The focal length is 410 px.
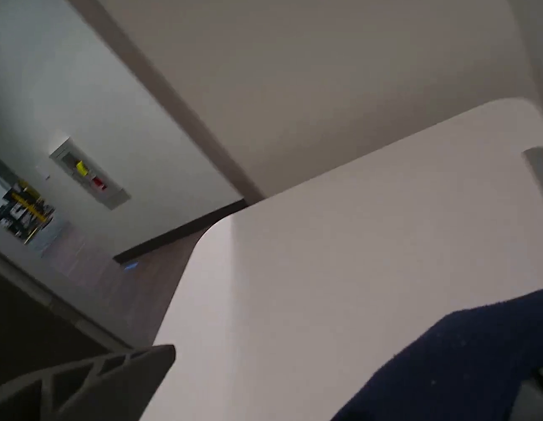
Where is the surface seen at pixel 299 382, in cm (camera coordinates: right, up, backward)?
(2.1, -13.6, -31.2)

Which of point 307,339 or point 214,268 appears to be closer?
point 307,339

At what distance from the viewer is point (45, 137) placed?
2863 mm

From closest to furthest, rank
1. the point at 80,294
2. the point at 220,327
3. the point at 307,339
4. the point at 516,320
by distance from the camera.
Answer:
the point at 516,320, the point at 307,339, the point at 220,327, the point at 80,294

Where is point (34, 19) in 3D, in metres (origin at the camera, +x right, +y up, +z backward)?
(-1.362, 1.101, -2.248)

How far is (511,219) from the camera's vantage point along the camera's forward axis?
0.29 m

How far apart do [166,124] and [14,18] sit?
3.551ft

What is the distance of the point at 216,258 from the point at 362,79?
30.2cm

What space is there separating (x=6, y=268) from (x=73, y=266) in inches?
130.96

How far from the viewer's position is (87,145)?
9.232 ft

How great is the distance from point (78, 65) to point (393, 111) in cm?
237.9

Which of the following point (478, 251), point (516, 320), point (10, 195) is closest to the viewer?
point (516, 320)

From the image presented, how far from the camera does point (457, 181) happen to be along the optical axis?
14.30 inches

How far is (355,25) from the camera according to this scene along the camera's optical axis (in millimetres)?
481

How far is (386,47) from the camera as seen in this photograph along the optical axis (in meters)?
0.49

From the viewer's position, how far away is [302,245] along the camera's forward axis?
17.30 inches

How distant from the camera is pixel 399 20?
46.4 centimetres

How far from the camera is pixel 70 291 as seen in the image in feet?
4.22

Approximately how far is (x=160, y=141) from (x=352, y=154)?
2.23 m

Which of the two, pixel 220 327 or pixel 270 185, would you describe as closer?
pixel 220 327

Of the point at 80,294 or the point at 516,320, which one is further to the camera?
the point at 80,294

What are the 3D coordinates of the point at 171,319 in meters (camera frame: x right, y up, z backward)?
(-0.124, -0.133, -0.499)

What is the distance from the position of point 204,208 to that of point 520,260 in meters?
2.78
